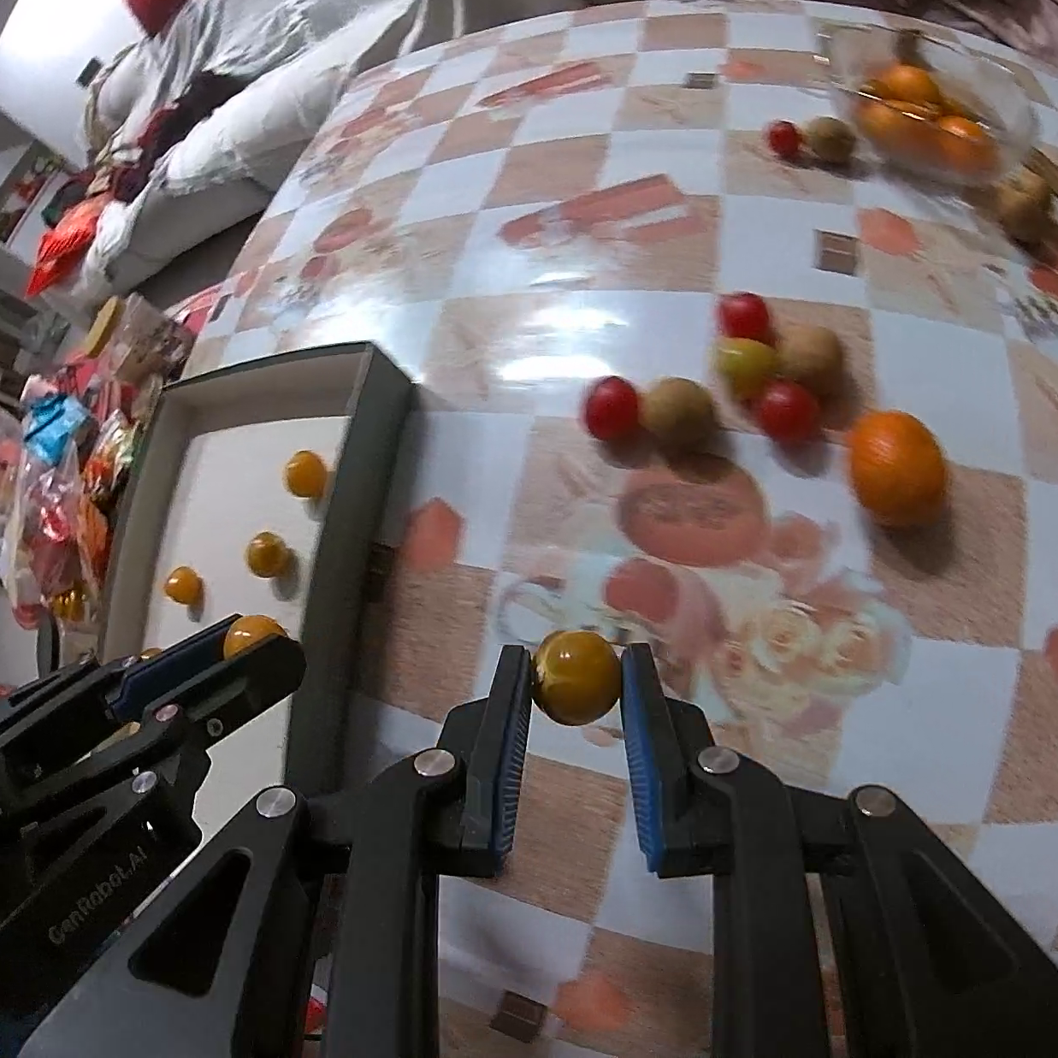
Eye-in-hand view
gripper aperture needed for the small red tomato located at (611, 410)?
around 2.0 cm
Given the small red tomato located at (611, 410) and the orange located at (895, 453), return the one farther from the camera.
the small red tomato
